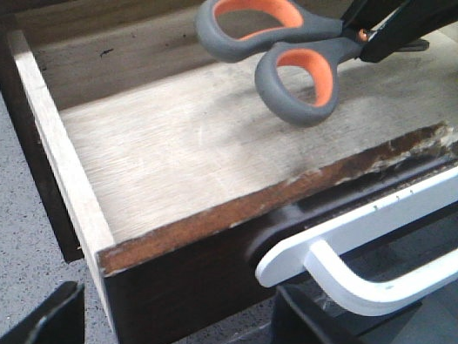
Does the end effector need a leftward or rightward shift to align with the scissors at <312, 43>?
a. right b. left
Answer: a
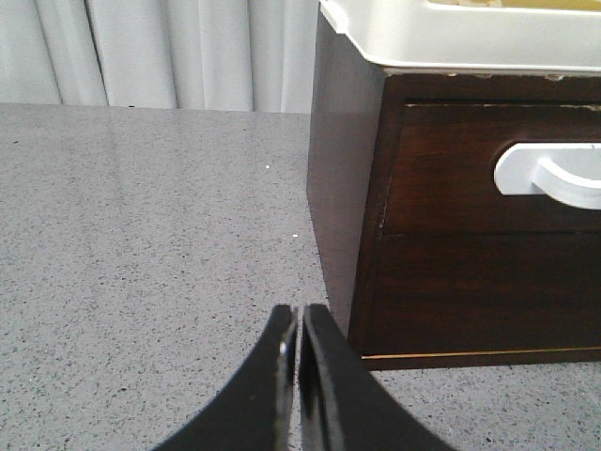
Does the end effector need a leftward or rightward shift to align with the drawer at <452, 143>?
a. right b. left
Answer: a
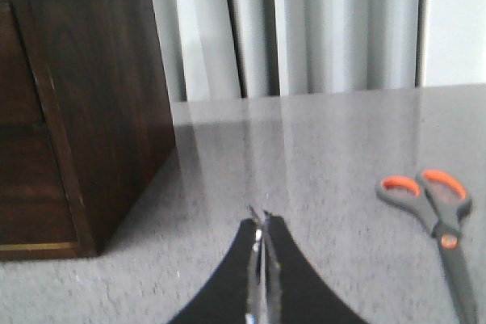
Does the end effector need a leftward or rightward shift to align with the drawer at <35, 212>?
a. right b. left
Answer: b
